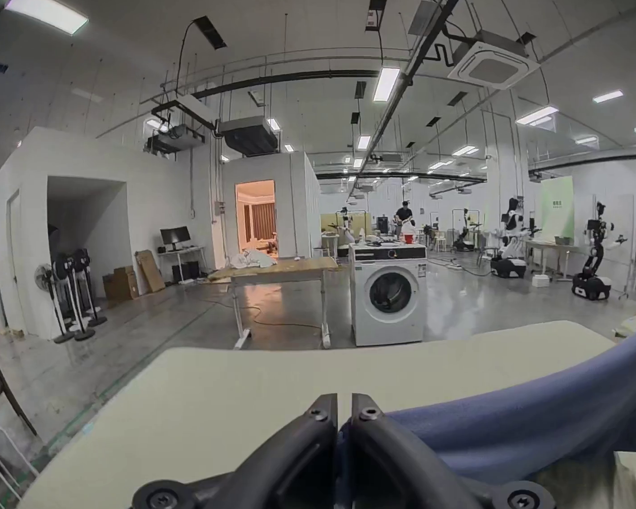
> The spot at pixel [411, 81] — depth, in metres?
I'd estimate 3.661 m.
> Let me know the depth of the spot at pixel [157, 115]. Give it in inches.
Depth: 161.8 in.
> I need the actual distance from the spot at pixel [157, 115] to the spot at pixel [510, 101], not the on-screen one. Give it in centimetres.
They're about 880.7 cm apart.
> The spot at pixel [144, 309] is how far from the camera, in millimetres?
3439 mm or so.
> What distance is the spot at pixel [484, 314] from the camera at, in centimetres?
I'd say 241.5 cm.
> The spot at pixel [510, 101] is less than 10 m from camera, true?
yes
